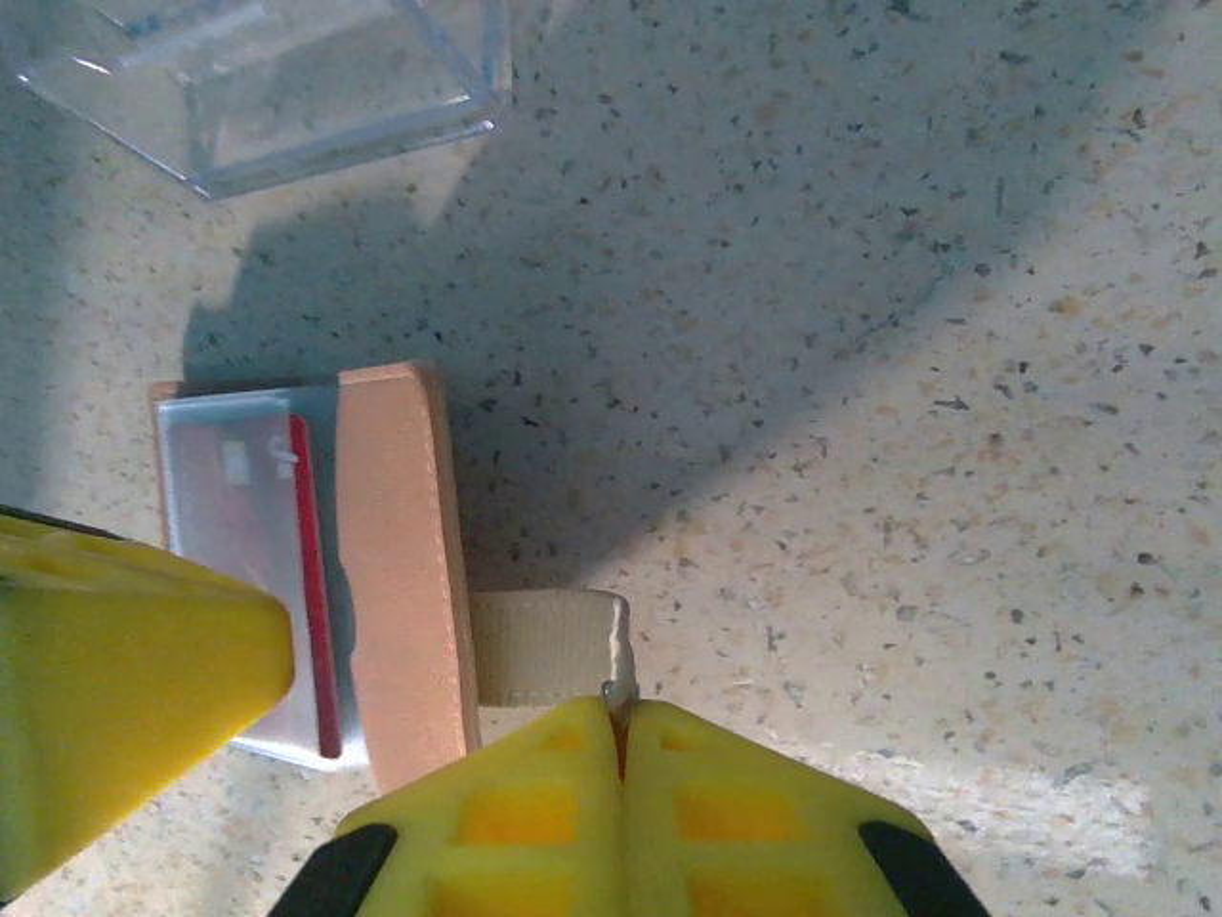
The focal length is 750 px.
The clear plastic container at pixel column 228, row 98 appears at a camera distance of 19.9cm.
